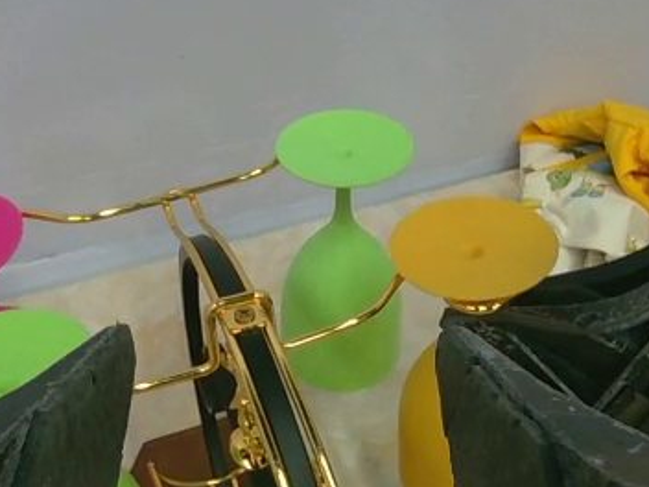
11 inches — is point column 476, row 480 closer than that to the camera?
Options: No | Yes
Yes
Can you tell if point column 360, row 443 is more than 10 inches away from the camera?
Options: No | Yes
Yes
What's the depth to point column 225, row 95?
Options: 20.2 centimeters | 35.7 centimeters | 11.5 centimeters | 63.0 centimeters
63.0 centimeters
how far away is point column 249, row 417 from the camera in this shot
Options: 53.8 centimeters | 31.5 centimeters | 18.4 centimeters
31.5 centimeters
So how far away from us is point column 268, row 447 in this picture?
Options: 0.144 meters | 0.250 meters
0.250 meters
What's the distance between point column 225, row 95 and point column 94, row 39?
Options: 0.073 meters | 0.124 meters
0.124 meters
